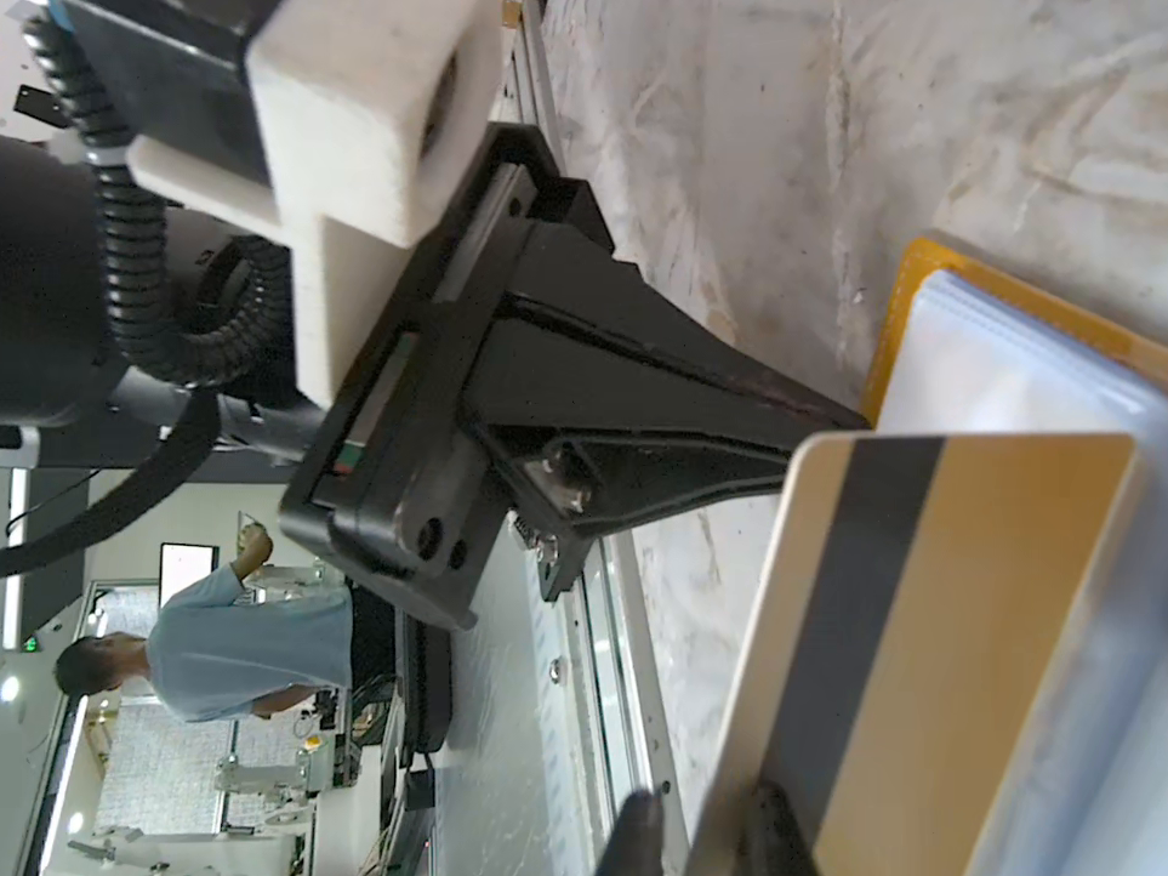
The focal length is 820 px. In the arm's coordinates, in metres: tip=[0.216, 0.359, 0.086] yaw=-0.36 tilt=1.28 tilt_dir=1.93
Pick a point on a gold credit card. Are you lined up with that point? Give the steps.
Gold credit card: pixel (930, 652)
Going straight down, the gripper lands at: (888, 810)
Error right in the image ≈ 0.012 m
Error up in the image ≈ 0.019 m
Image right, in the arm's axes = (cos(yaw), sin(yaw)) = (cos(-0.36), sin(-0.36)) = (0.936, -0.352)
Image up, in the arm's axes = (-sin(yaw), cos(yaw)) = (0.352, 0.936)
Move = error right · image right + error up · image up = 0.012 · (0.936, -0.352) + 0.019 · (0.352, 0.936) = (0.018, 0.014) m
Target = tip + move = (0.216, 0.359) + (0.018, 0.014) = (0.234, 0.373) m
Distance to move = √(0.018² + 0.014²) = 0.023 m
Lined up (within 0.02 m)? 0.023 ≥ 0.02, so no
